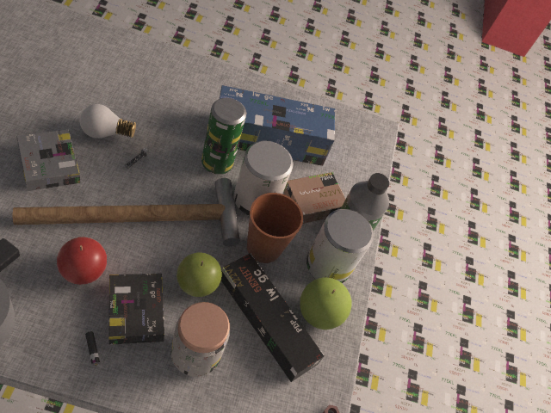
| camera-to-bulb at <104, 122> distance | 99 cm |
| the can at <339, 245> camera depth | 88 cm |
| sensor-to-spot at pixel <116, 350> distance | 84 cm |
| deeper object, the spot at pixel <238, 159> vs the spot at pixel <132, 299> | the spot at pixel <238, 159> |
| lens-to-box at <271, 317> distance | 88 cm |
| closest between the cup at <274, 222> and the spot at pixel <348, 17> | the cup at <274, 222> |
| spatial distance the bulb at <104, 122> to the spot at pixel <238, 159> | 22 cm |
| the spot at pixel <397, 57> observed depth | 274 cm |
